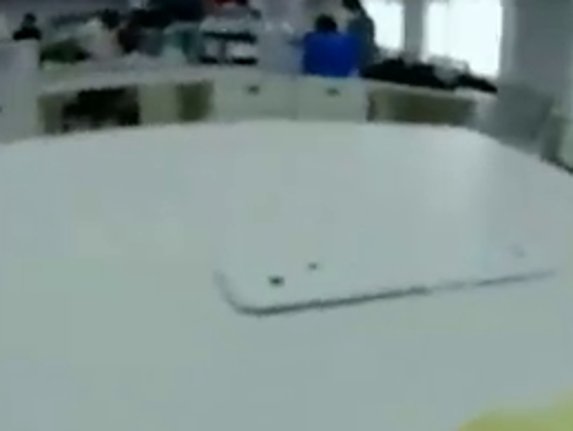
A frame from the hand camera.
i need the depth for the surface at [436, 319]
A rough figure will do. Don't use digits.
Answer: Twenty-eight centimetres
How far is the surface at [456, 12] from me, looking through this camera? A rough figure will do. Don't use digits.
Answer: Four hundred ninety-five centimetres
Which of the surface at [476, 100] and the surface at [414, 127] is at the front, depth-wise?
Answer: The surface at [414, 127]
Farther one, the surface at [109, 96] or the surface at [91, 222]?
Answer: The surface at [109, 96]
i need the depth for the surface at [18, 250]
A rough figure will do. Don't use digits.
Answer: Thirty-two centimetres
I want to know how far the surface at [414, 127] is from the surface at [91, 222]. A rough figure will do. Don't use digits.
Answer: Seventy-seven centimetres
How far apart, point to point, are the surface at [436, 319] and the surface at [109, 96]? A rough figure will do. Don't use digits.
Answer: Four hundred fifty-eight centimetres
